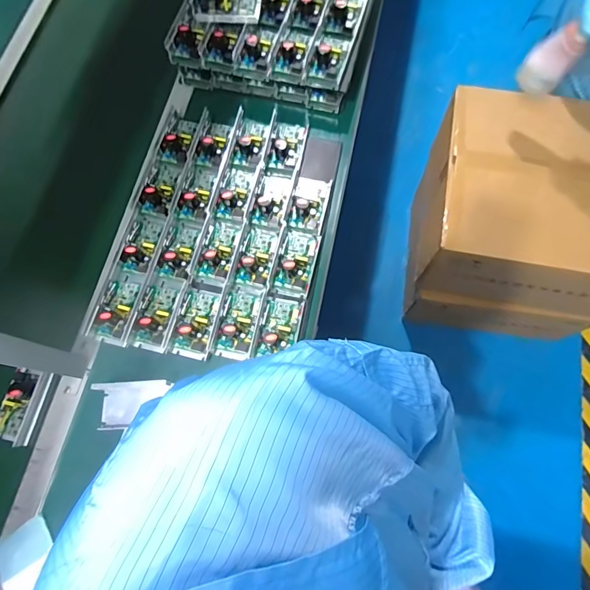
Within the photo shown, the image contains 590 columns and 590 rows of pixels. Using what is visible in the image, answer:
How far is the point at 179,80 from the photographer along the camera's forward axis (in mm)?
914

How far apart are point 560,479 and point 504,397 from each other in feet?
0.949

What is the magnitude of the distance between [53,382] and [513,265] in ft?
3.502

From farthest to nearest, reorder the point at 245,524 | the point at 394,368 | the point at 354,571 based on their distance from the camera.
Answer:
the point at 394,368
the point at 354,571
the point at 245,524

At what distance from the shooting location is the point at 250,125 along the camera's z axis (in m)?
0.869

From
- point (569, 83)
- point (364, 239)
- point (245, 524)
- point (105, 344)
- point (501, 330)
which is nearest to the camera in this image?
point (245, 524)

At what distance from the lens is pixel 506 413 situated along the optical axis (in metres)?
1.397

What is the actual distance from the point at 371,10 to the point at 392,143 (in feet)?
2.702

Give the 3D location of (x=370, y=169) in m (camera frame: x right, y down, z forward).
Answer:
(0.323, -0.535, 1.683)

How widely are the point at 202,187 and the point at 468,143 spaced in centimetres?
69.1

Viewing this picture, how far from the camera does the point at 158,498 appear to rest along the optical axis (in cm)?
17.8

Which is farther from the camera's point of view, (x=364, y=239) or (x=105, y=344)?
(x=364, y=239)

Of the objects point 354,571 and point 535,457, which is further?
point 535,457

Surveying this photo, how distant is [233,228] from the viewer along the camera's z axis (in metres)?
0.803

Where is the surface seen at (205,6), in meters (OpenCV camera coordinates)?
(-0.186, -0.596, 0.818)

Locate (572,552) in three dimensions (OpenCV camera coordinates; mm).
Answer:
(846, 784, 1208)

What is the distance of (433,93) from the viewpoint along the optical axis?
68.11 inches

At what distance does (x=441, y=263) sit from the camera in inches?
40.77

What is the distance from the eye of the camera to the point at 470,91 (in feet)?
3.427

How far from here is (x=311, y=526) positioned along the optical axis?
0.182 metres

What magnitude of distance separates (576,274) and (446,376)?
61.3 centimetres

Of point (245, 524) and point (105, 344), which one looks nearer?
point (245, 524)

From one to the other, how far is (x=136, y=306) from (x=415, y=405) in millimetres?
573
